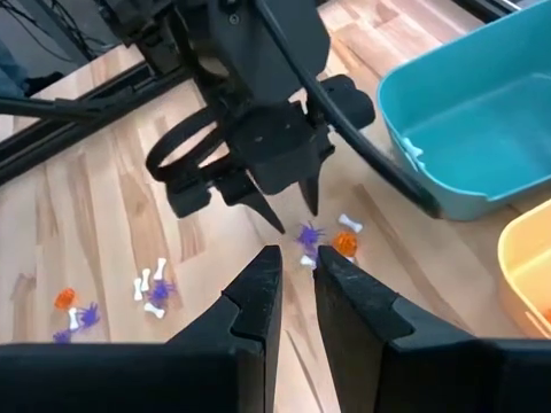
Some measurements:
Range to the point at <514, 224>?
Approximately 245 millimetres.

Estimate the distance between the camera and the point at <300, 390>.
Roughly 311 millimetres.

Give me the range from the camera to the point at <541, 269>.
That's 295 millimetres.

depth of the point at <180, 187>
The camera is 289 millimetres from the point at <180, 187>.

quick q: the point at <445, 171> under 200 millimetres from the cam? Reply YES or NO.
NO.

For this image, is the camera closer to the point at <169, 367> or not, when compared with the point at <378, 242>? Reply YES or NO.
YES.

